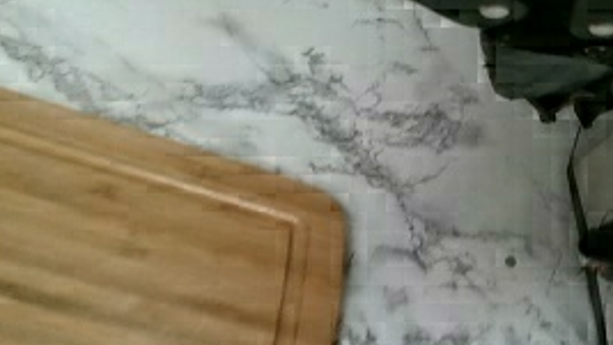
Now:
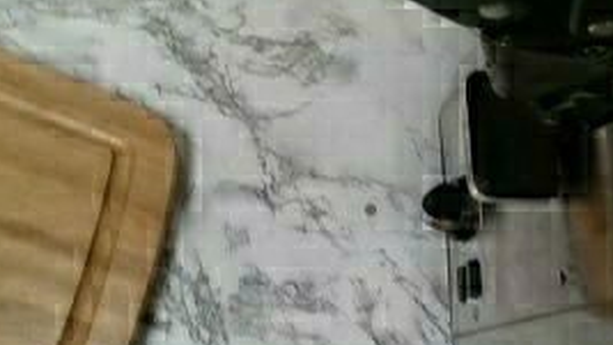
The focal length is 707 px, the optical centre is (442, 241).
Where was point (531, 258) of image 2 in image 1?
out of view
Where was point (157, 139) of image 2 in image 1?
[324, 212]
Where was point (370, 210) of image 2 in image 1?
[511, 262]
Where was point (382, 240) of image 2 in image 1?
[524, 289]
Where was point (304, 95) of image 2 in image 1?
[439, 161]
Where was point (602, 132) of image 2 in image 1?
out of view
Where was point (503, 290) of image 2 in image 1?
out of view
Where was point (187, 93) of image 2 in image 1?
[338, 169]
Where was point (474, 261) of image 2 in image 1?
out of view
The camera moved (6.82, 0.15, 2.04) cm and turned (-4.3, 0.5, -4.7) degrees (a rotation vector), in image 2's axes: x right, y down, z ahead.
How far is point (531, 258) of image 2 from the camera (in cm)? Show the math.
Same point in image 1: out of view, so can't triangulate
Estimated depth ≈ 23.5 cm
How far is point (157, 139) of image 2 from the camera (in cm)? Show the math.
Same point in image 1: (324, 212)
Lens distortion: small
Corrected for the turn = (324, 212) rotated by (4.3, -0.5, 4.7) degrees = (322, 149)
Disparity in x = 322 - 157 = 165 px
Pixels from centre = 322 - 442 = -120 px
Depth = (focal length × move right - pixels from centre × move ahead) / disparity = (707 × 6.82 - (-120) × 2.04) / 165 = (4821.74 - (-244.8)) / 165 = 5066.54 / 165 = 30.7 cm
